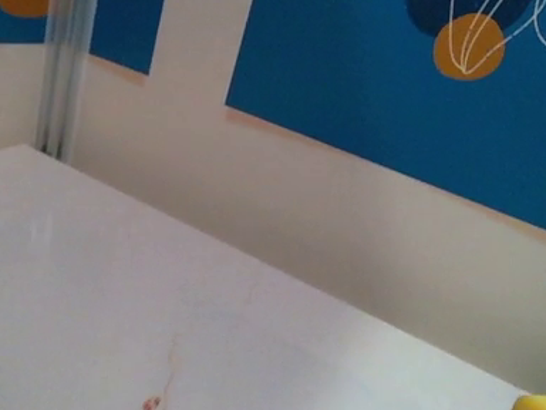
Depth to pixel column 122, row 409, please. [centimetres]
35.0
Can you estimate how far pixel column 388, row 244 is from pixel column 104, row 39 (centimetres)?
42.8
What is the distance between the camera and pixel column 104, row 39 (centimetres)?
69.4
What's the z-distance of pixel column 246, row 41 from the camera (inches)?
24.6
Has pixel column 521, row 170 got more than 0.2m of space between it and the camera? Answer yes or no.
yes
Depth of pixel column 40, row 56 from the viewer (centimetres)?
68.9
